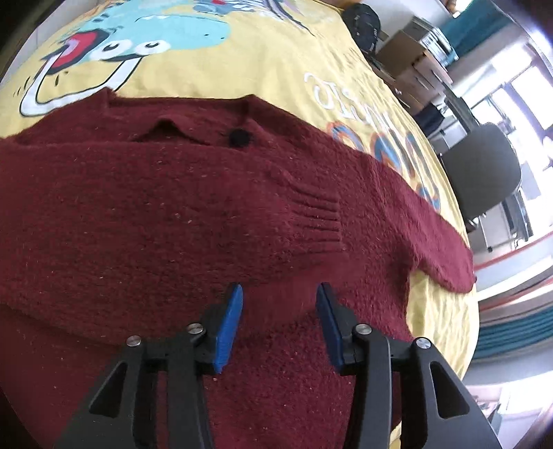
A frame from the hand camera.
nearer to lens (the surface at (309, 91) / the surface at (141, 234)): surface at (141, 234)
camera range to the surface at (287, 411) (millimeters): 136
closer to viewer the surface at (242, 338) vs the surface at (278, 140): surface at (242, 338)
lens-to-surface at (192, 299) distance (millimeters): 130
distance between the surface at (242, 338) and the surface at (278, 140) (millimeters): 193
